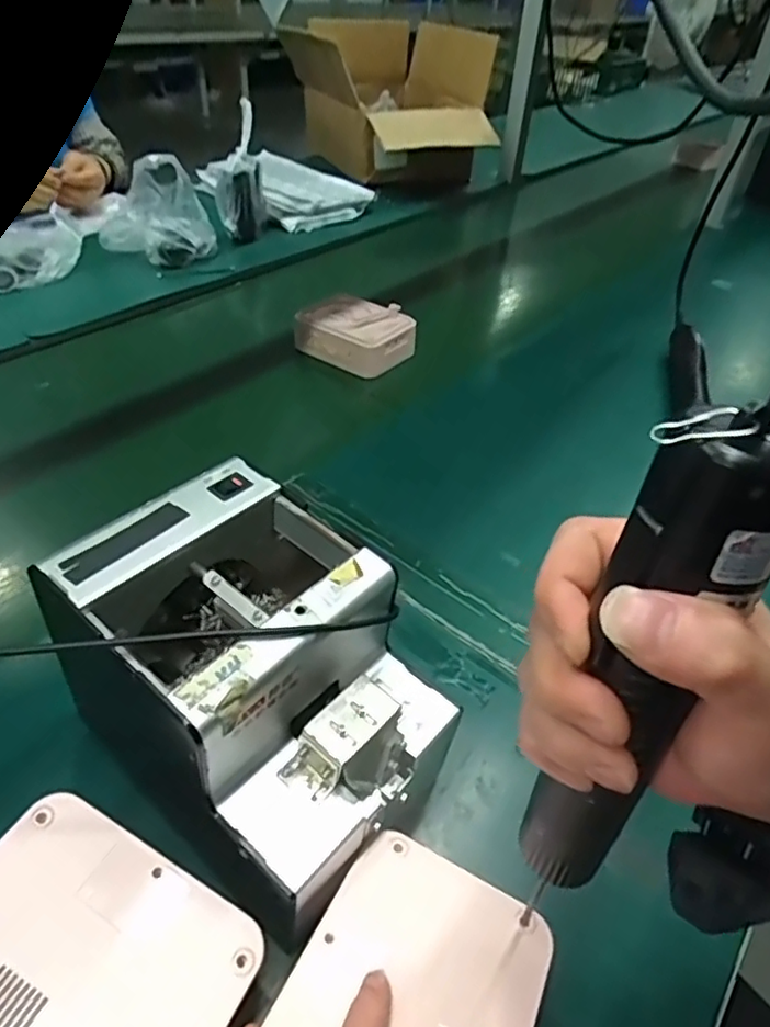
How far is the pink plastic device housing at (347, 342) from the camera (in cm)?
80.4
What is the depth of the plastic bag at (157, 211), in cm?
99.3
